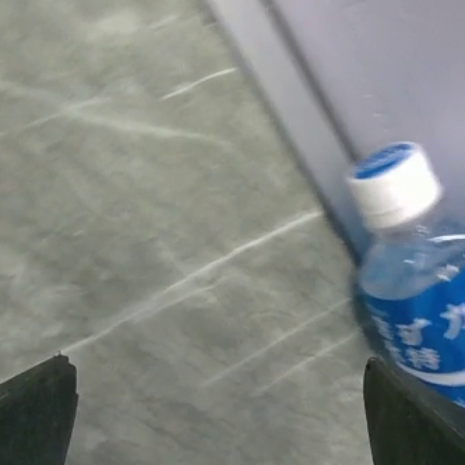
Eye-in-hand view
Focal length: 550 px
Using screen coordinates where y increases downward, is the dy needed to move a cursor from the blue-labelled bottle located at (443, 281) to the white cap located at (393, 183) positive or negative? Answer in JSON. Answer: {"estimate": "negative"}
Trimming the image upward from its lower edge, which of the blue-labelled bottle located at (443, 281) or the white cap located at (393, 183) is the first to be trimmed off? Answer in JSON. Answer: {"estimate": "the blue-labelled bottle"}
